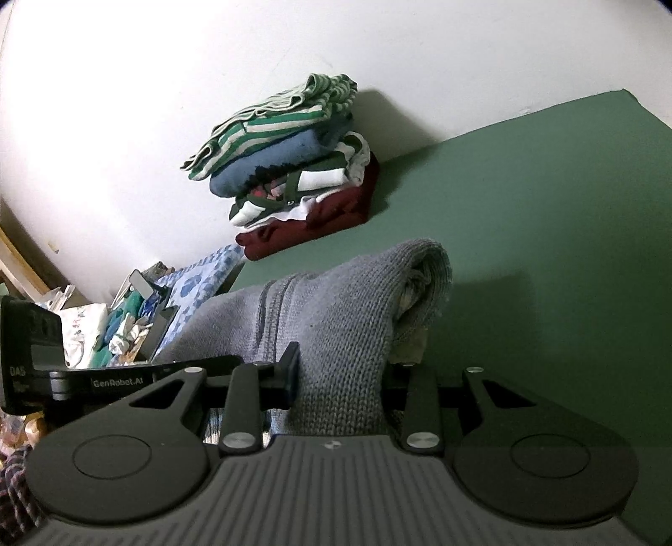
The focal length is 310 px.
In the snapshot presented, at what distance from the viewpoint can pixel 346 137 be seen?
45.7 cm

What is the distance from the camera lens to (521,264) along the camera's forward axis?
0.814ft

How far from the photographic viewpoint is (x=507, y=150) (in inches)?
15.02

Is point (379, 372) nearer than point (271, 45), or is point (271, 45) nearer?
point (379, 372)

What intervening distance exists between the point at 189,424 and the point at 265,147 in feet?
1.373

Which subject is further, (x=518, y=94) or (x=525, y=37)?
(x=518, y=94)

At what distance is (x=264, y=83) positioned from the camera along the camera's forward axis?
51.3cm

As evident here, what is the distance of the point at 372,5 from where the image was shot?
1.208 feet

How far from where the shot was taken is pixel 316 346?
11.1 centimetres

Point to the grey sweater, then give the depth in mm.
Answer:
(336, 303), 124 mm

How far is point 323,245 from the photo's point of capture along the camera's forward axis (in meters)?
0.469

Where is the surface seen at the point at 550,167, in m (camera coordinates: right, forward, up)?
(0.271, 0.307, 0.128)

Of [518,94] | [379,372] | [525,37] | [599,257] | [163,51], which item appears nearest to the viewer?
[379,372]

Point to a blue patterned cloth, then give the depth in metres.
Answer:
(202, 282), 0.691 metres

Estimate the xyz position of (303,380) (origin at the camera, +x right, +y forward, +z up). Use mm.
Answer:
(-10, 101, -37)

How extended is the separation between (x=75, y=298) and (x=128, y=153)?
70.7 centimetres

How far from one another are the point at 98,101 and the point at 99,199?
1.299ft

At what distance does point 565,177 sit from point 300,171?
1.156ft

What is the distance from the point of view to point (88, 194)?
0.857 meters
